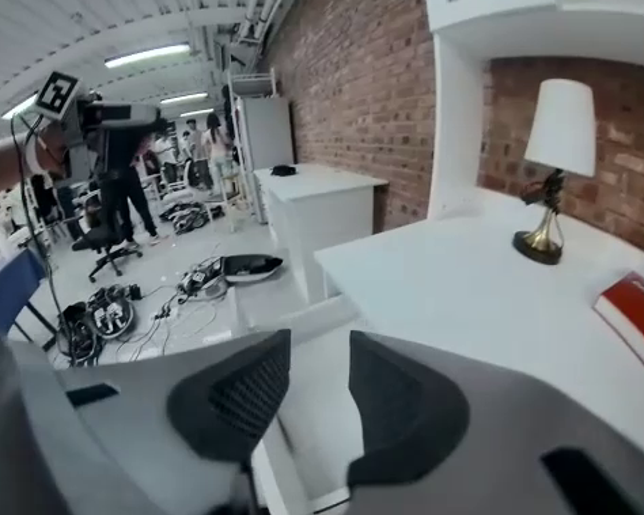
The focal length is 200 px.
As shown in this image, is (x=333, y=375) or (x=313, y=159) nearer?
(x=333, y=375)

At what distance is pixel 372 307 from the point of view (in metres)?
0.30

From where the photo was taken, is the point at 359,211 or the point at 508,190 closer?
the point at 508,190

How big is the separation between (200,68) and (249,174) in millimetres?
3532

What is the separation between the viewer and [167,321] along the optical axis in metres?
1.20

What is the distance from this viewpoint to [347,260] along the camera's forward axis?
1.355 ft

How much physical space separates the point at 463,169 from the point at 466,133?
10.7 centimetres

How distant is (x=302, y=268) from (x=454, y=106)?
102.6 centimetres

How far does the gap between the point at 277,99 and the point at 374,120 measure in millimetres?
1525

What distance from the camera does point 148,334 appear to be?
3.579 feet

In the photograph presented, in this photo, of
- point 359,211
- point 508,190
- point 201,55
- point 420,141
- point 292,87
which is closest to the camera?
point 508,190

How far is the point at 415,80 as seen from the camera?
26.22 inches

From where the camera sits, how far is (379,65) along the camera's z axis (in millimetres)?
784

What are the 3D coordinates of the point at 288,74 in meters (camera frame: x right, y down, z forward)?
(-0.383, -2.082, 1.793)

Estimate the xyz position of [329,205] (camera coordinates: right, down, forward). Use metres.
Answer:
(0.039, -0.262, 1.020)

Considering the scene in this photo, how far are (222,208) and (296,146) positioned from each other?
5.381 feet

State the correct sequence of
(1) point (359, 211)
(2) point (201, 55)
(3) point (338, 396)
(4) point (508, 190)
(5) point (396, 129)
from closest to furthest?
1. (3) point (338, 396)
2. (4) point (508, 190)
3. (5) point (396, 129)
4. (1) point (359, 211)
5. (2) point (201, 55)

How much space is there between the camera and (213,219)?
2932 millimetres

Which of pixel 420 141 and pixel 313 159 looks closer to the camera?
pixel 420 141

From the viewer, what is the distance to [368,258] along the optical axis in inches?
16.32

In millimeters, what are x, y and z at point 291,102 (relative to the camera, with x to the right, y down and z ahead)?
(-360, -1804, 1992)

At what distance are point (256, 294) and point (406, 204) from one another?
1172 mm

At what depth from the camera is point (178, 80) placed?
3.15 m
